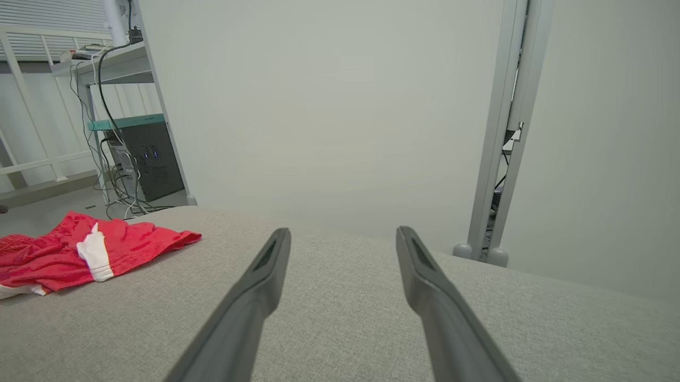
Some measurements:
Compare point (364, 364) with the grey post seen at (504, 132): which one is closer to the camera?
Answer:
point (364, 364)
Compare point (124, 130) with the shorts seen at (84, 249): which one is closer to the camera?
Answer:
the shorts seen at (84, 249)
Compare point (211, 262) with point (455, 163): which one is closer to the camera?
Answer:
point (211, 262)
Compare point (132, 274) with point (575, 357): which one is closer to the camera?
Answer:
point (575, 357)
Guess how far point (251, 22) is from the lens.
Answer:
62.0 centimetres
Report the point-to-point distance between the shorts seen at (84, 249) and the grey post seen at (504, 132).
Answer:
66.6 centimetres
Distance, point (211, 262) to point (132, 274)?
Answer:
9.0 centimetres
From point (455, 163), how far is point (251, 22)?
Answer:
58.0 centimetres
